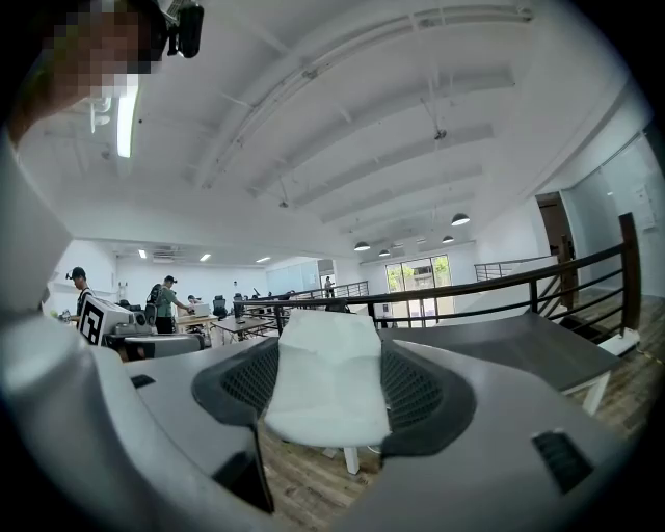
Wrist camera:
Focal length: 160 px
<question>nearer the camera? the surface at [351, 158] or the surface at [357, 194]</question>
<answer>surface at [351, 158]</answer>
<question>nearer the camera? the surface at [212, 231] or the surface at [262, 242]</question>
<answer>surface at [212, 231]</answer>
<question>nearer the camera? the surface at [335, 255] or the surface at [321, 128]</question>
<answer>surface at [321, 128]</answer>
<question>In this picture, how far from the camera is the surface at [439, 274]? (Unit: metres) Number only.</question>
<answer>6.61</answer>
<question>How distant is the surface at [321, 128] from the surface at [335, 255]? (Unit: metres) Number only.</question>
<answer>4.63</answer>
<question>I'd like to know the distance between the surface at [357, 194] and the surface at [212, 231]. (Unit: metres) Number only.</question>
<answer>4.18</answer>
